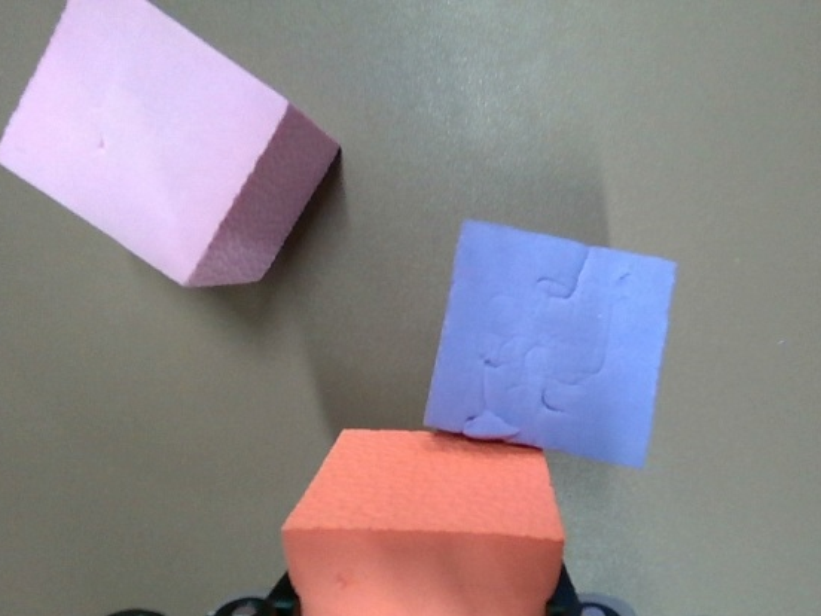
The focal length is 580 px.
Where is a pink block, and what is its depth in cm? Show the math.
Position in the image: (140, 127)
Edges: (104, 229), (221, 55)
Apparent size = √((221 − 104)² + (229 − 55)²) = 210 px
Actual size ≈ 5.8 cm
Depth = focal length × actual size ÷ apparent size = 580 × 5.8 ÷ 210 = 16.0 cm
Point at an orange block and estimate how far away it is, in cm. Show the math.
Position in the image: (424, 539)
Edges: (290, 572), (559, 572)
Apparent size = 559 − 290 = 269 px
Actual size ≈ 5.6 cm
Depth = focal length × actual size ÷ apparent size = 580 × 5.6 ÷ 269 = 12.1 cm
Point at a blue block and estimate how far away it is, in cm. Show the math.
Position in the image: (549, 356)
Edges: (445, 323), (659, 364)
Apparent size = √((659 − 445)² + (364 − 323)²) = 218 px
Actual size ≈ 5.9 cm
Depth = focal length × actual size ÷ apparent size = 580 × 5.9 ÷ 218 = 15.7 cm
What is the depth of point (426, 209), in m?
0.216
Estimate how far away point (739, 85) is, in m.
0.207
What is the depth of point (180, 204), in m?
0.159
